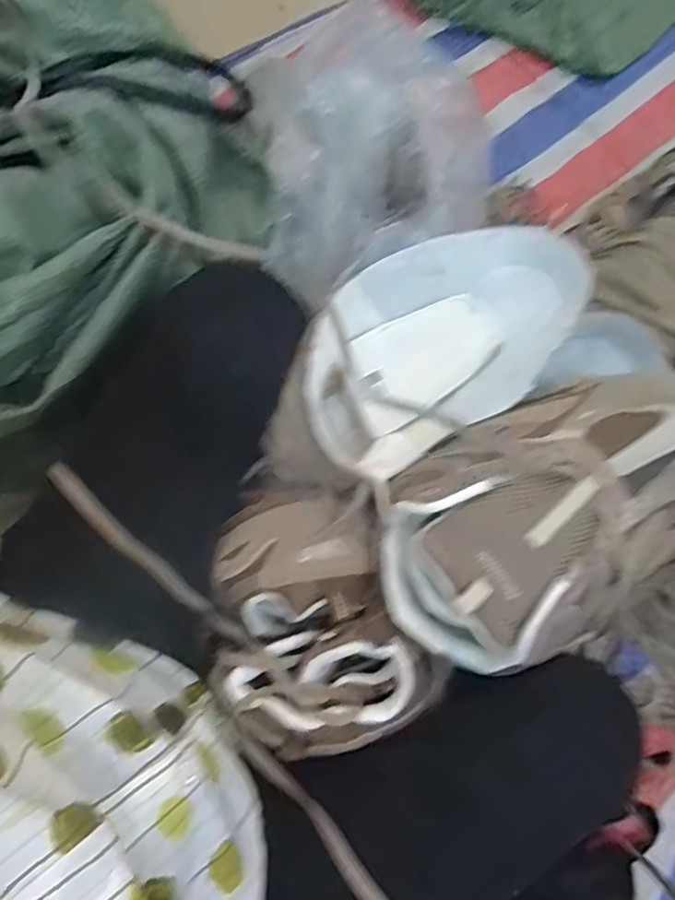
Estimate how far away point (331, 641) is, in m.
0.407
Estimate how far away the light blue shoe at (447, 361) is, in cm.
50.5
